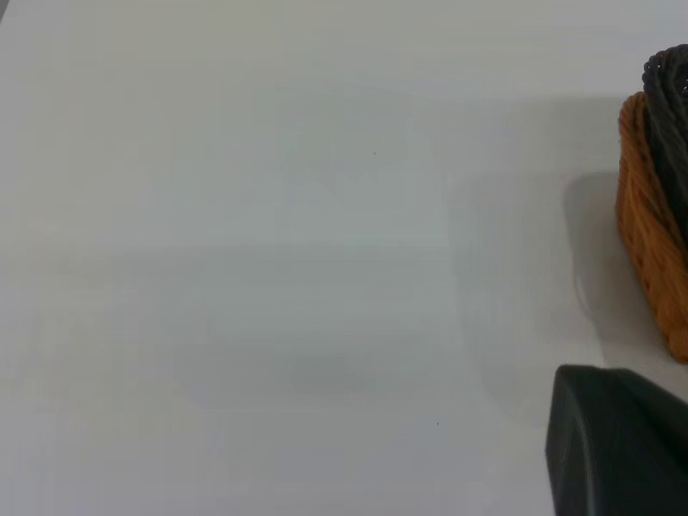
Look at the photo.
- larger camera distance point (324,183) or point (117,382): point (324,183)
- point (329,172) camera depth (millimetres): 508
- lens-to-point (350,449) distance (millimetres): 395
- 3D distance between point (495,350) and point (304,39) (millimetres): 328
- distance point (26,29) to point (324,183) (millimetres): 309
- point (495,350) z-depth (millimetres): 434
